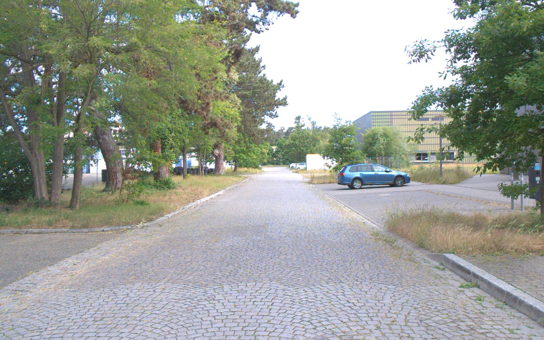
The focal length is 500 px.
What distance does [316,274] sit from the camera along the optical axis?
22.9ft

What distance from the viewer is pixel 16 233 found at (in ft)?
40.6

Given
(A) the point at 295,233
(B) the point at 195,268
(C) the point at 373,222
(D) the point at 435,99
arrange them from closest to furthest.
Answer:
(B) the point at 195,268 < (D) the point at 435,99 < (A) the point at 295,233 < (C) the point at 373,222

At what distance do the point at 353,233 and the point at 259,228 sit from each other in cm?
230

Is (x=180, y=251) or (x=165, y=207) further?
(x=165, y=207)

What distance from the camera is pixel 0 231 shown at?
12.5 metres

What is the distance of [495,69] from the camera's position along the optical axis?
8.85 m

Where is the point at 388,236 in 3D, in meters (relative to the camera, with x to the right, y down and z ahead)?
(2.59, 1.42, 11.05)

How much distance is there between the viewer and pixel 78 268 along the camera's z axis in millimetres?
8303

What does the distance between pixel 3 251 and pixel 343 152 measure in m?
33.8

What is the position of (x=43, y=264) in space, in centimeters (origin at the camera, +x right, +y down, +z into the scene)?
(-386, 152, 856)

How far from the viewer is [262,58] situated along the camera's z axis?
55.9 metres

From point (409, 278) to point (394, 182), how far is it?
80.3ft

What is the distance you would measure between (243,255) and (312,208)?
9.40m

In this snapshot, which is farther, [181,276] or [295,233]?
[295,233]

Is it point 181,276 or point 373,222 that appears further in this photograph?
point 373,222

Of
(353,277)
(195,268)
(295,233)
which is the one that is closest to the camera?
(353,277)

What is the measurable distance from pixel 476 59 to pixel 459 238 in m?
3.62

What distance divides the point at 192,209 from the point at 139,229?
19.8 ft

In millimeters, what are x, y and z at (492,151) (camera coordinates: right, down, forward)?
(4863, -382, 10814)

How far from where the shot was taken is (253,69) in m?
50.1

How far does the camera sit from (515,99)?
8.65 meters

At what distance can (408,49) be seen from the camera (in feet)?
33.6
